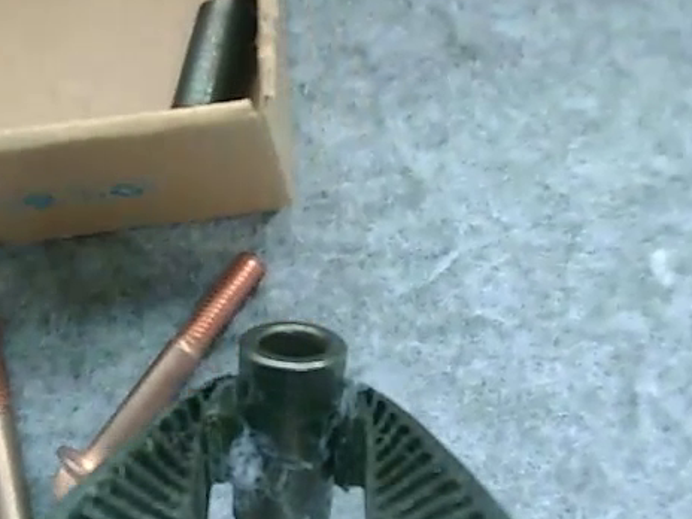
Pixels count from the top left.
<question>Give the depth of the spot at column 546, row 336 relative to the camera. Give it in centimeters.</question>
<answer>Depth: 17.3 cm.</answer>
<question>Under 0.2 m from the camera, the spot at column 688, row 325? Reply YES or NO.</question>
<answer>YES.</answer>
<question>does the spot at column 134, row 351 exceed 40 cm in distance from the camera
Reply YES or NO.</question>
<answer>NO.</answer>
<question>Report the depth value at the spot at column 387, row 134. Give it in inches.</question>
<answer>It's about 7.7 in away.</answer>
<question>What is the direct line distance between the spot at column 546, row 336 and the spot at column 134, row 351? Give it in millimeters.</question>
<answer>About 110 mm, straight-line.</answer>
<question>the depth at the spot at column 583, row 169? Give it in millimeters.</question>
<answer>The depth is 185 mm.</answer>
